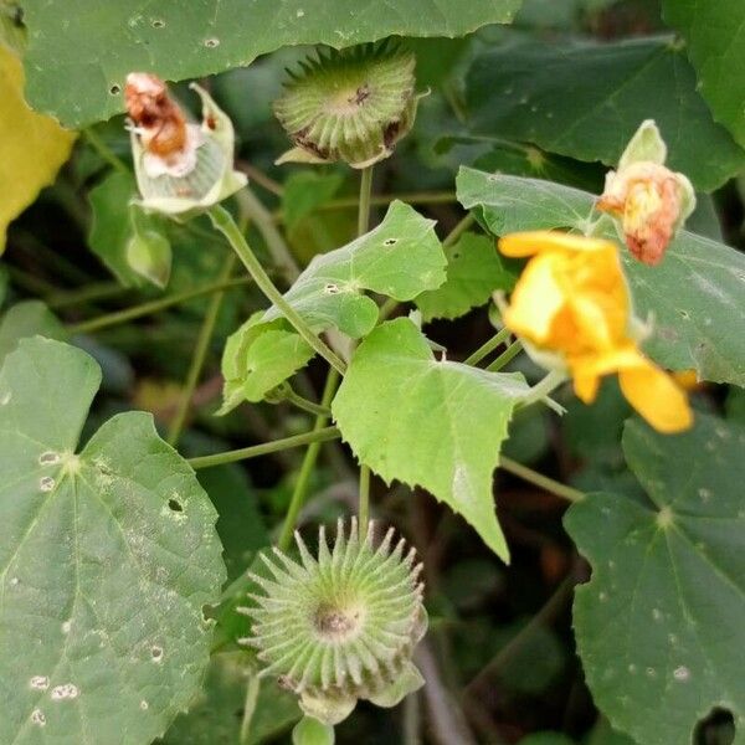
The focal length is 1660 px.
The width of the spiny seed capsule at (340, 621) is 21 mm.
Straight-line distance, the yellow flower at (586, 320) to the large green leaf at (600, 103): 106 mm.
A ruler laid along the yellow flower would read about 26 mm.
The yellow flower sits 169 mm from the camera.
